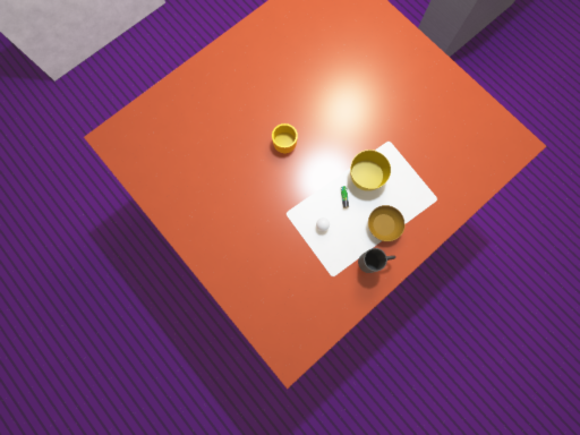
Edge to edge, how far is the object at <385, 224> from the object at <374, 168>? 5.3 centimetres
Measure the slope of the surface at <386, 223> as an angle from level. 1 deg
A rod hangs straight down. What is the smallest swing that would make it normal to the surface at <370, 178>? 0 deg
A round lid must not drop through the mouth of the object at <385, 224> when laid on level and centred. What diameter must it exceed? 11.2 centimetres
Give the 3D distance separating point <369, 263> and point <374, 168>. 31.4 centimetres
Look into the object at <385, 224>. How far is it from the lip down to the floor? 3.1 centimetres
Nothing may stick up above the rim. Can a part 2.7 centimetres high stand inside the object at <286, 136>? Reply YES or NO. YES
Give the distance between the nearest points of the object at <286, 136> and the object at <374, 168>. 19.0 centimetres
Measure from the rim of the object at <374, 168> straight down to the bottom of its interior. 6.1 centimetres
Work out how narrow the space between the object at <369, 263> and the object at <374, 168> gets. 18.7 centimetres
